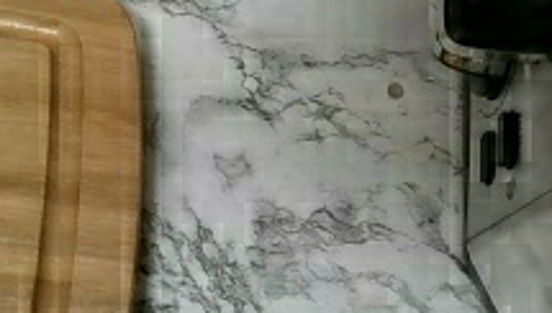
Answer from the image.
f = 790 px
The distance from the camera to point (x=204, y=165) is 26 centimeters.
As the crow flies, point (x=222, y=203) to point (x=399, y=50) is 9 centimeters.
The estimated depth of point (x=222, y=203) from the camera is 26 centimeters.
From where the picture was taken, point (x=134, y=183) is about 24 centimeters away.
